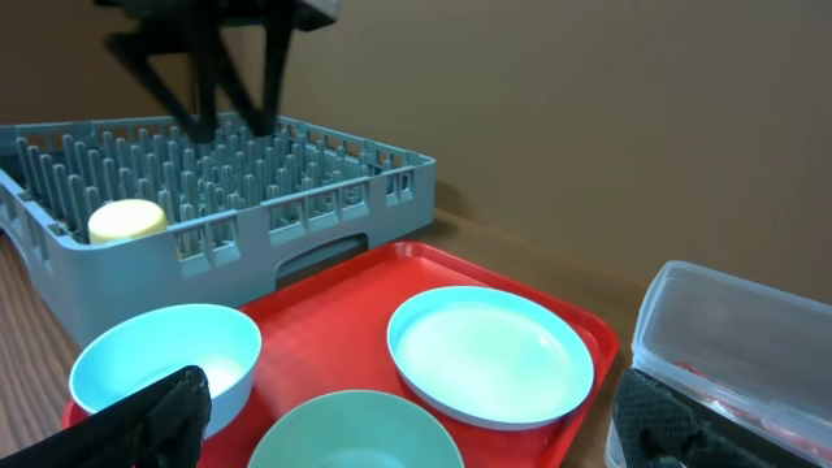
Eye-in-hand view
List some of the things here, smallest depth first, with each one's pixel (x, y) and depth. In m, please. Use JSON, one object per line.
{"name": "green bowl", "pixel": [351, 428], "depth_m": 0.276}
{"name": "light blue bowl", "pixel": [137, 352], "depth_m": 0.321}
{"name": "pale yellow cup", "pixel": [126, 219], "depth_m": 0.354}
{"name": "clear plastic container", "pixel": [759, 356], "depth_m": 0.362}
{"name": "light blue plate", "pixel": [485, 358], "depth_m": 0.387}
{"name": "red tray", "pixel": [324, 333], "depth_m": 0.403}
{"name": "gray dish rack", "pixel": [246, 213], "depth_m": 0.412}

